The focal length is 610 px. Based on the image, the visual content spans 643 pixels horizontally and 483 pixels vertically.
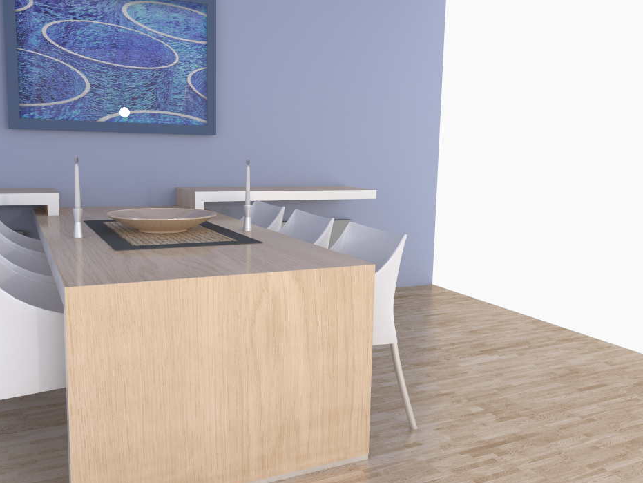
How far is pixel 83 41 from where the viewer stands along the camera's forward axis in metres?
3.67

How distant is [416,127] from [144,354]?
360 centimetres

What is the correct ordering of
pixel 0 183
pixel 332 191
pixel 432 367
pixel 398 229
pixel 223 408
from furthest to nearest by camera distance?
pixel 398 229, pixel 332 191, pixel 0 183, pixel 432 367, pixel 223 408

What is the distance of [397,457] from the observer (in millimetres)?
2252

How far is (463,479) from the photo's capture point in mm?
2117

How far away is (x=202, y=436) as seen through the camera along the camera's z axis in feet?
6.33

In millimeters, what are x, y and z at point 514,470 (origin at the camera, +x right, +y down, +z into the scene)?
(683, 809, 2187)

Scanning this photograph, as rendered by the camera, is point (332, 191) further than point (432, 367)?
Yes

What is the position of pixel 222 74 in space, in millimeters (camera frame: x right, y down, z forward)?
(-677, -1134, 4150)

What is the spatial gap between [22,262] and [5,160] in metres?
1.24

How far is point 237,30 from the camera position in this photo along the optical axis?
13.6 ft

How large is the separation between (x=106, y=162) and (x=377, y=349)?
81.2 inches

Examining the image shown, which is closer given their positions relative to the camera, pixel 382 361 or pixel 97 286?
pixel 97 286

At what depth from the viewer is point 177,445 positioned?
1895mm

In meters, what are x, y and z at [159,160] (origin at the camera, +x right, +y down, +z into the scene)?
(-1.07, -0.54, 4.04)

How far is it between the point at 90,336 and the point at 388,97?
3.55 meters

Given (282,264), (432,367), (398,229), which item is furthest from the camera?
(398,229)

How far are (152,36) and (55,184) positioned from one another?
1.11m

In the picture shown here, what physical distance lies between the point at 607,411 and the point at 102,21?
11.4 ft

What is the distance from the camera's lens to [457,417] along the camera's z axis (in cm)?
261

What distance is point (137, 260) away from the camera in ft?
6.86

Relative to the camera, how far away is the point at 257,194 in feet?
12.8
